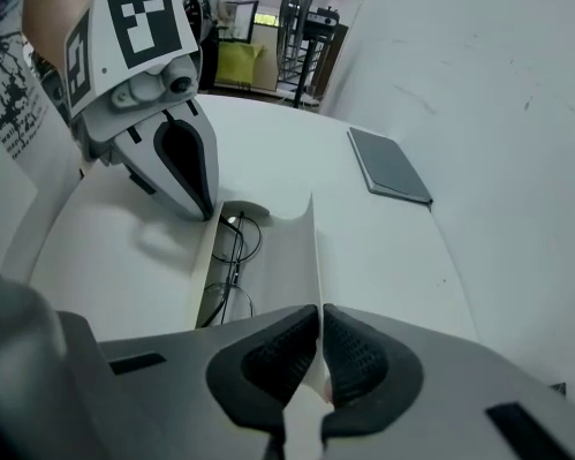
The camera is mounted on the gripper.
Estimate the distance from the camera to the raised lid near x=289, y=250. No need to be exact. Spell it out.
nineteen centimetres
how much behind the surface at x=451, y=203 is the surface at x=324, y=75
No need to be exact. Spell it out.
one hundred ninety-three centimetres
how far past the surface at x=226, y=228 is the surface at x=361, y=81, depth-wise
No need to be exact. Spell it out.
forty-four centimetres
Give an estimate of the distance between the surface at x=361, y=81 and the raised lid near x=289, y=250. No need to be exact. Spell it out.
ninety-three centimetres
